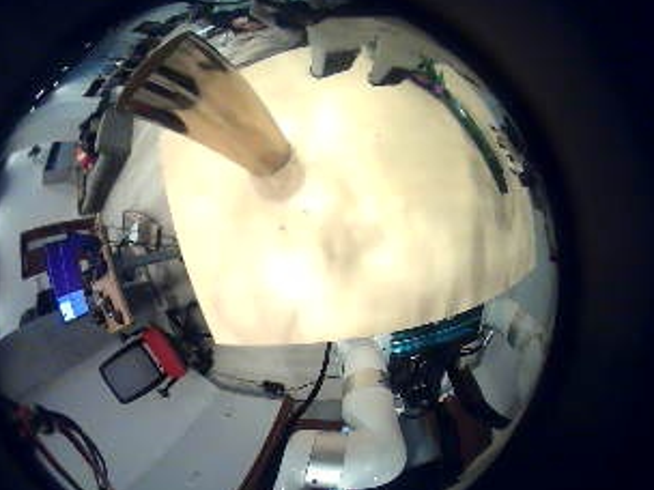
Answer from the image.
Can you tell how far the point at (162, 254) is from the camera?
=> Around 707mm.
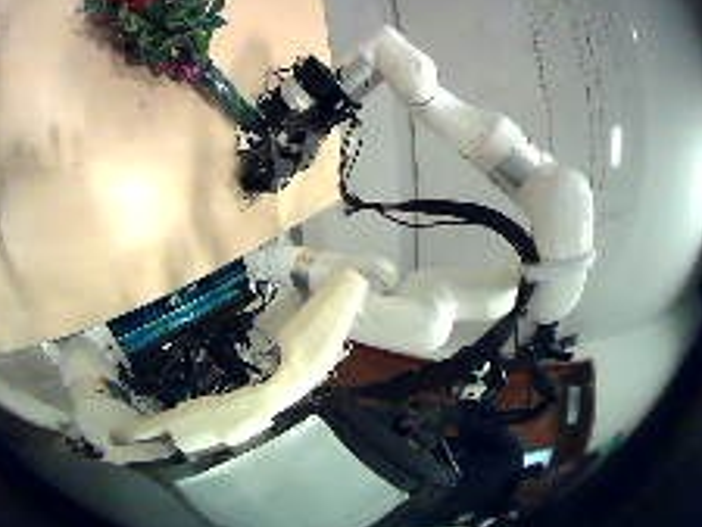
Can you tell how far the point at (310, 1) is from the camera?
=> Around 389mm.
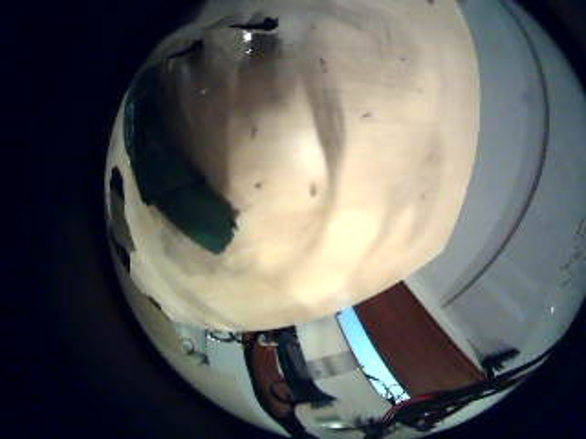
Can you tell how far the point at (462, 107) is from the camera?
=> Around 114mm.
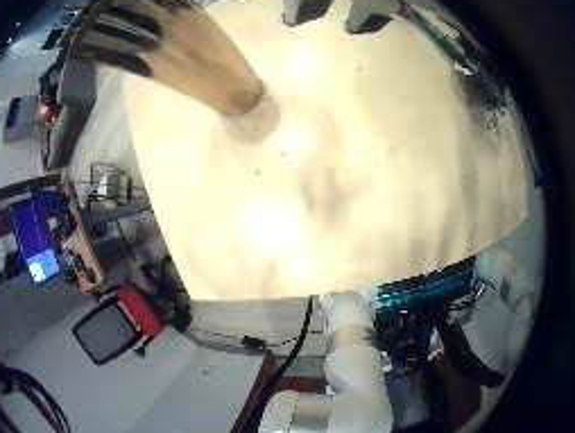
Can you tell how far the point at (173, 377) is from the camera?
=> Around 866mm.
